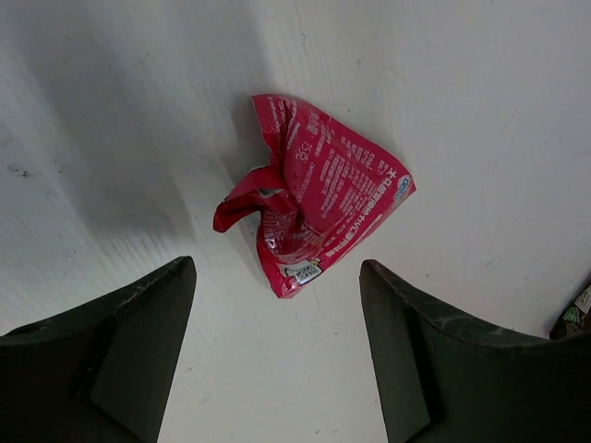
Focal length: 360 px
State the lateral offset of the crumpled pink-red packet @ (314, 208) with respect to the gripper tips.

The arm's lateral step to align the jaws with the crumpled pink-red packet @ (314, 208) is 15 millimeters to the right.

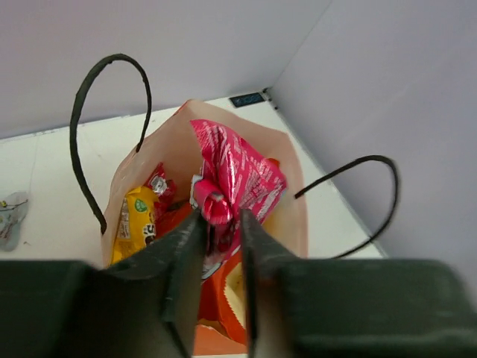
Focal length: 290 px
State the lateral offset of the yellow packet @ (137, 218) with respect to the gripper tips.

The arm's lateral step to align the jaws with the yellow packet @ (137, 218) is 89 millimeters to the left.

